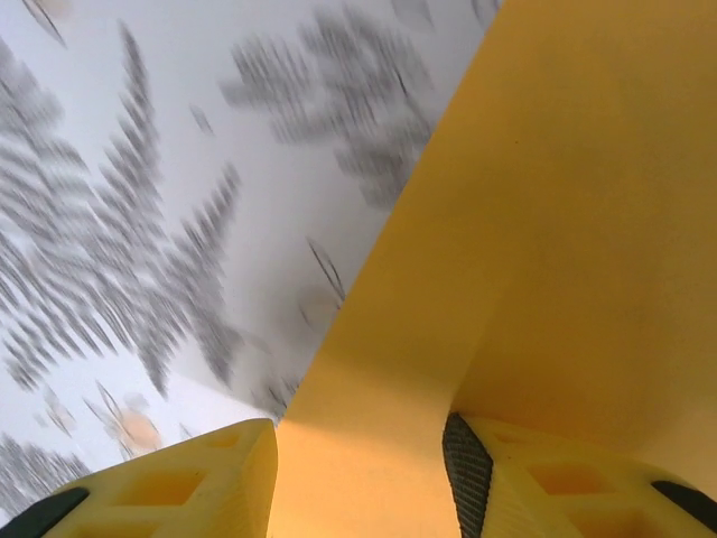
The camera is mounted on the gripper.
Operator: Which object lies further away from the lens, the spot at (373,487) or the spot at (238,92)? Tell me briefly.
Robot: The more distant is the spot at (373,487).
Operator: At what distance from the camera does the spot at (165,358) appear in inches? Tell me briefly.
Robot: 4.0 inches from the camera.
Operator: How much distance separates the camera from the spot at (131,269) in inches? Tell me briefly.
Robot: 3.7 inches from the camera.
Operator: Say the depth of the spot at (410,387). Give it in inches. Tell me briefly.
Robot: Somewhere near 3.5 inches.
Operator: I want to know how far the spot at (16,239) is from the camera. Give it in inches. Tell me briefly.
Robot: It's roughly 3.8 inches from the lens.
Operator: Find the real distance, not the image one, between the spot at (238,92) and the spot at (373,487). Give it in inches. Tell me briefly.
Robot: ~3.5 inches
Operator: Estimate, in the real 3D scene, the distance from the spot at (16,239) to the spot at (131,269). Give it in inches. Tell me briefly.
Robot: Somewhere around 1.2 inches.
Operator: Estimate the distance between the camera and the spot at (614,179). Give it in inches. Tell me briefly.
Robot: Close to 2.6 inches.
